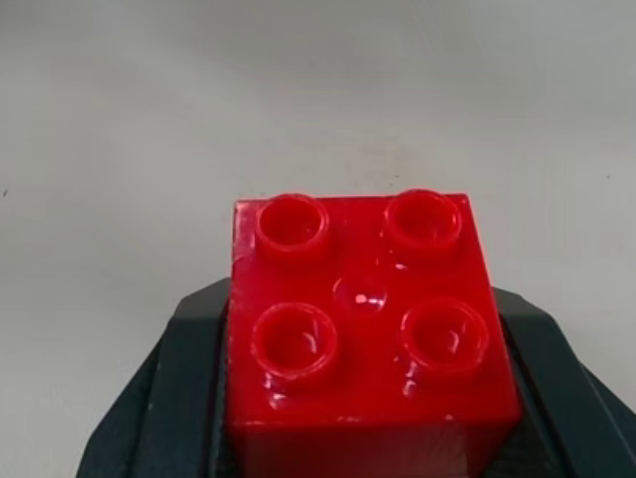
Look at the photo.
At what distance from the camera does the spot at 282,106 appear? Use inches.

Estimated at 5.6 inches.

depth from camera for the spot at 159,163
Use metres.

Maybe 0.131 metres.

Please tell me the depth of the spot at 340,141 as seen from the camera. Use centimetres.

It's roughly 13.8 centimetres from the lens.

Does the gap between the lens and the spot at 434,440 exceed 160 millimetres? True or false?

False.

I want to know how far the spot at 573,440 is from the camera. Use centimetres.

6.3 centimetres from the camera.

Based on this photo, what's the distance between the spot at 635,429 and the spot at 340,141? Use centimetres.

Straight line: 8.8 centimetres.

